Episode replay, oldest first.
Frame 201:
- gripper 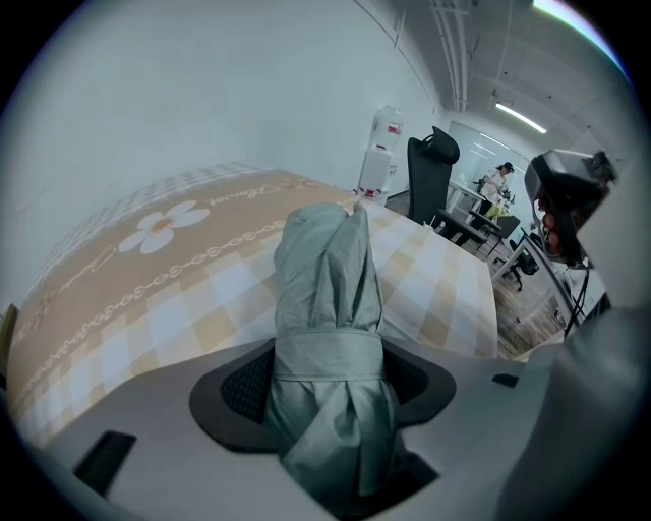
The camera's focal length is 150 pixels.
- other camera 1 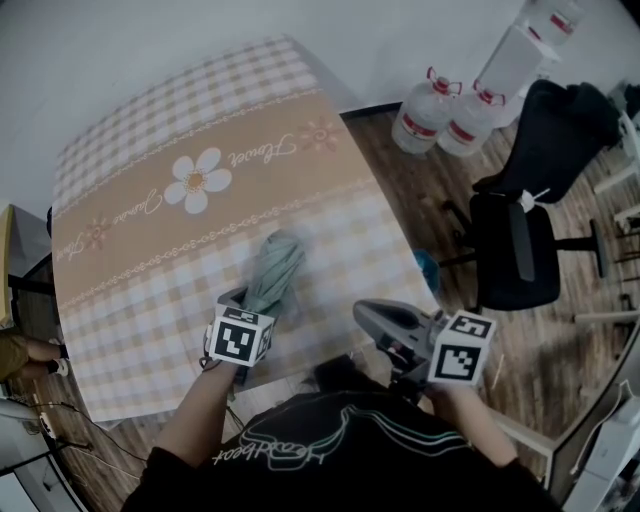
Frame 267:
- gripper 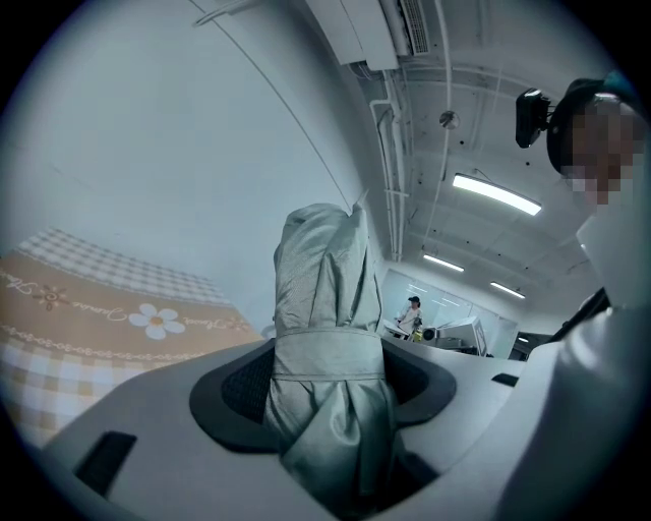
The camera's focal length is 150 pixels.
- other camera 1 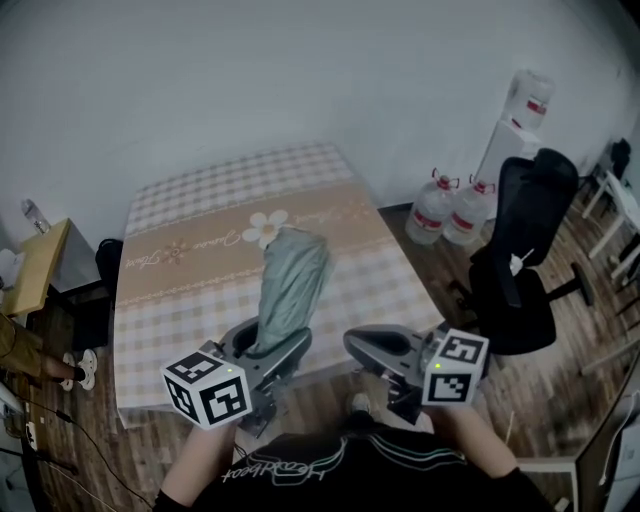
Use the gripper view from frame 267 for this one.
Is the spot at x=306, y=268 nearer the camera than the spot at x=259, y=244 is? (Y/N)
Y.
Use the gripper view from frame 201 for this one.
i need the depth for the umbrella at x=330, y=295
Somewhere near 0.099m.
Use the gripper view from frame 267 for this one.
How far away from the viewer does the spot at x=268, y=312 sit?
Roughly 1.523m.
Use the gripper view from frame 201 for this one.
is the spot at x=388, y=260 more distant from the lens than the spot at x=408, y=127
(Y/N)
N.
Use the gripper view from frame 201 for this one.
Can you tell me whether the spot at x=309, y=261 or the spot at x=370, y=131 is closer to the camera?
The spot at x=309, y=261, it seems.
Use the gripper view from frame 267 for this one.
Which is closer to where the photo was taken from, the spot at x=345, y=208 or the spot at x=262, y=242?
The spot at x=262, y=242, by the look of it.
